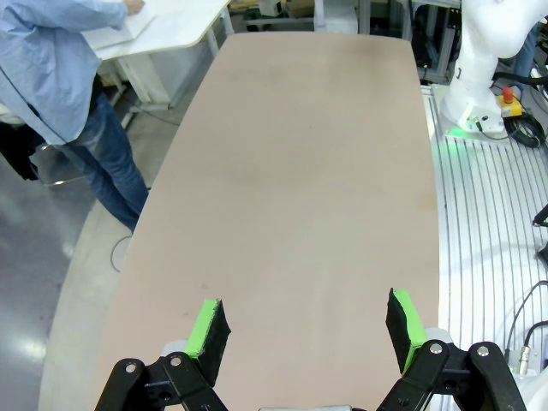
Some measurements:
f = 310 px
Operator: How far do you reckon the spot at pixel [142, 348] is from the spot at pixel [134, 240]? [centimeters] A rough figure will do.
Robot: 23 cm
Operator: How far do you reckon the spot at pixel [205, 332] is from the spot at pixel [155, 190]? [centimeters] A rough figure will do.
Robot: 61 cm
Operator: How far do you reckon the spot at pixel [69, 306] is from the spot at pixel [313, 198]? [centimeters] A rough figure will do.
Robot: 174 cm
